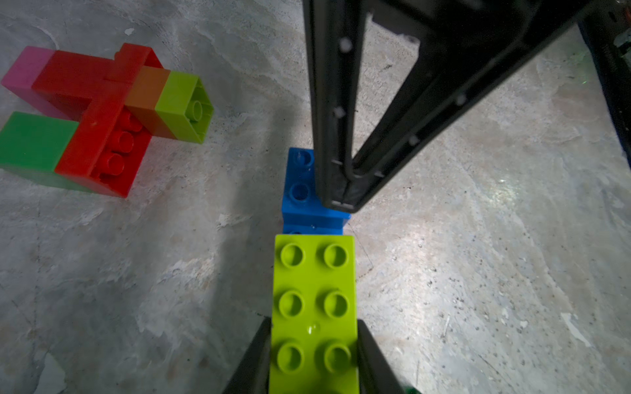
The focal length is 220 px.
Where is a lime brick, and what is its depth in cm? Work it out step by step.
Position in the image: (314, 314)
Endpoints: (272, 314), (356, 314)
Apparent size = 356 − 272 = 84 px
Real size ≈ 3.1 cm
Depth = focal length × real size / apparent size = 220 × 3.1 / 84 = 8.1 cm
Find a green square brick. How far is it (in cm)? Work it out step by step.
Position in the image: (185, 110)
Endpoints: (175, 136), (195, 75)
Apparent size = √((195 − 175)² + (136 − 75)²) = 64 px
Real size ≈ 4.2 cm
Depth = focal length × real size / apparent size = 220 × 4.2 / 64 = 14.4 cm
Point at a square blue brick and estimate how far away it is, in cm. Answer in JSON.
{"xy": [303, 209], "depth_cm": 10.7}
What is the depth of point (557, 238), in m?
0.166
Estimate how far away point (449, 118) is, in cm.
6.8
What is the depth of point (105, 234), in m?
0.143
